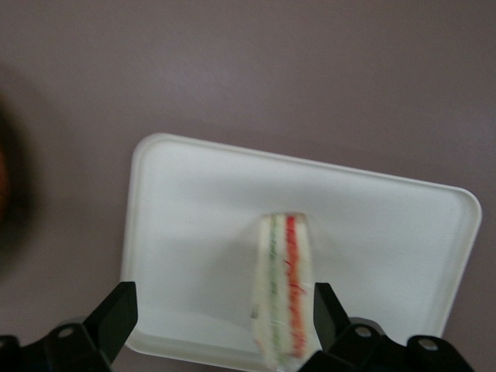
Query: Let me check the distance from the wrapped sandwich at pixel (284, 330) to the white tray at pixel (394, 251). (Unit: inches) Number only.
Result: 6.0
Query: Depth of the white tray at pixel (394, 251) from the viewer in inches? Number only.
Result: 13.4
